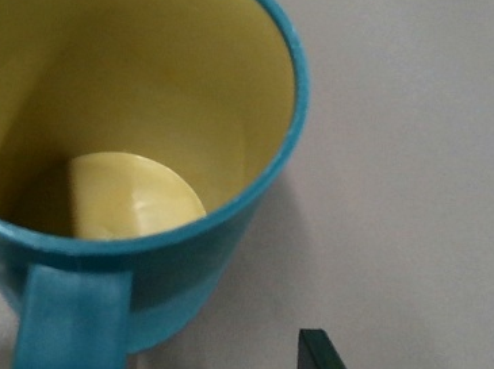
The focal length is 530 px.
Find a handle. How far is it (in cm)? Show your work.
Pixel: (71, 346)
Endpoints: (14, 355), (125, 368)
Size in the image = sqrt((125 - 14)**2 + (368 - 355)**2) = 112 px
Real size ~ 1.8 cm
Depth = focal length * real size / size in the image = 530 * 1.8 / 112 = 8.5 cm
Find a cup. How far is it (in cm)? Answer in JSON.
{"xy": [98, 85], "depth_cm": 16.3}
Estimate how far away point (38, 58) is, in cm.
14.3
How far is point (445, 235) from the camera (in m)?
0.194
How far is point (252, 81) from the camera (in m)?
0.132
